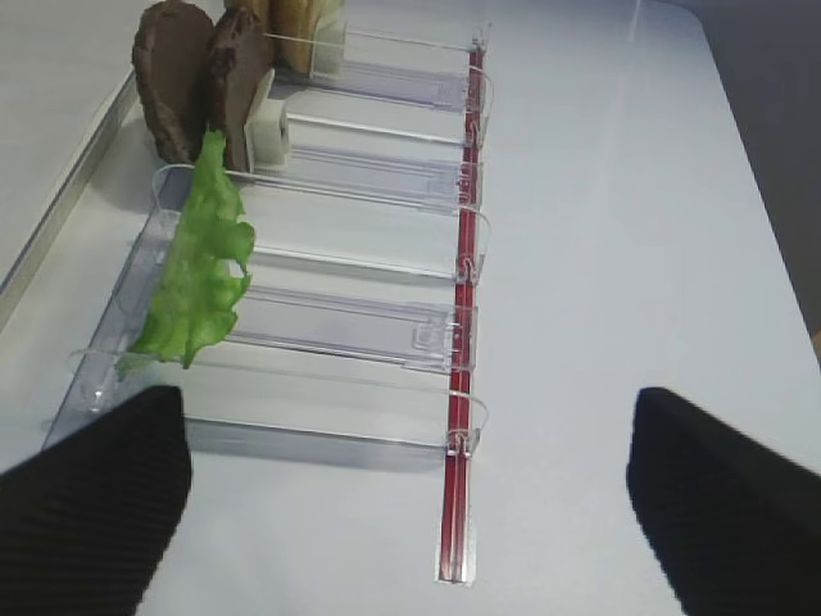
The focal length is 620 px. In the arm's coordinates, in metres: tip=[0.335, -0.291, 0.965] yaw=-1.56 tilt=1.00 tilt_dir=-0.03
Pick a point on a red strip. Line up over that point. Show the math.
Red strip: pixel (461, 386)
Where the gripper would land: (383, 608)
Error right in the picture ≈ 0.037 m
Error up in the picture ≈ 0.102 m
Picture right, in the arm's axes = (cos(yaw), sin(yaw)) = (cos(-1.56), sin(-1.56)) = (0.011, -1.000)
Picture up, in the arm's axes = (-sin(yaw), cos(yaw)) = (1.000, 0.011)
Move = error right * picture right + error up * picture up = 0.037 * (0.011, -1.000) + 0.102 * (1.000, 0.011) = (0.102, -0.036) m
Target = tip + move = (0.335, -0.291) + (0.102, -0.036) = (0.437, -0.327) m
Length of the move = sqrt(0.102^2 + (-0.036)^2) = 0.108 m
Already lined up (within 0.02 m)? 0.108 >= 0.02, so no
